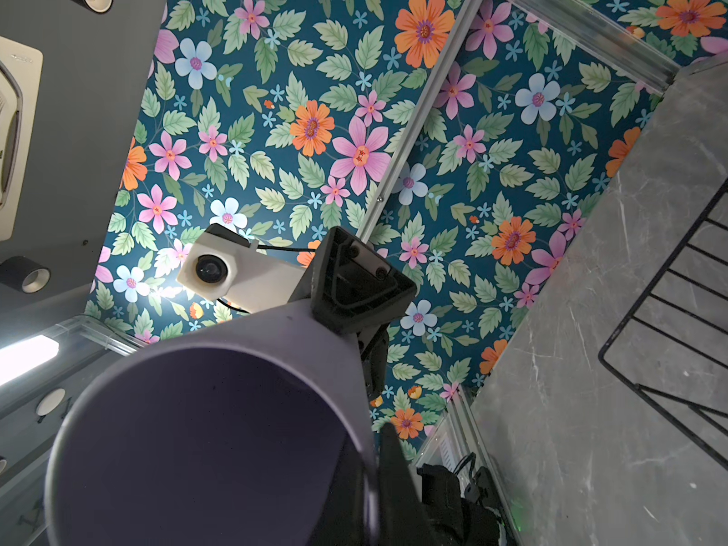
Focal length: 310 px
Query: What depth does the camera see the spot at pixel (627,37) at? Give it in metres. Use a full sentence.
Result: The spot at pixel (627,37) appears at a camera distance of 0.525 metres.
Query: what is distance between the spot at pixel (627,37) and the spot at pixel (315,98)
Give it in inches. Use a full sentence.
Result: Going straight from the spot at pixel (627,37) to the spot at pixel (315,98) covers 22.6 inches.
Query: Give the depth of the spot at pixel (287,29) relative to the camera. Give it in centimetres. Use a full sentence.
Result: In camera coordinates, the spot at pixel (287,29) has a depth of 60.6 centimetres.
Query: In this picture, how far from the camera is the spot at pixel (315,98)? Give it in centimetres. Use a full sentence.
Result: The estimated depth of the spot at pixel (315,98) from the camera is 63.6 centimetres.
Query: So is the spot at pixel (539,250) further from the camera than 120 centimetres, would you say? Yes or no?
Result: No
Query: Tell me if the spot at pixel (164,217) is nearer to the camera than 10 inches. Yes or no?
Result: No
